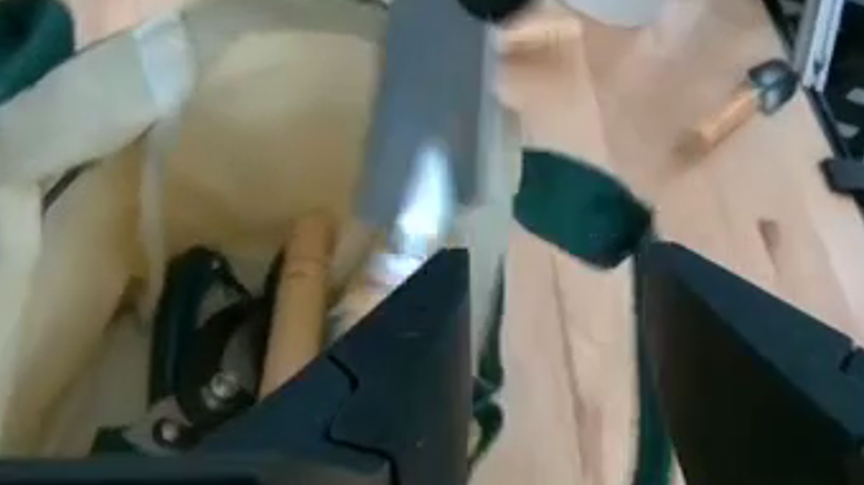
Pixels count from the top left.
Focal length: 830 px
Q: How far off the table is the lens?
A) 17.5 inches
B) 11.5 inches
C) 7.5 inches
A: B
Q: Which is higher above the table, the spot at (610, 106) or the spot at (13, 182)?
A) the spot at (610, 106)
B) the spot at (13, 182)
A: B
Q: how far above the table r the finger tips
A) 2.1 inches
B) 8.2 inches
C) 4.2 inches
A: B
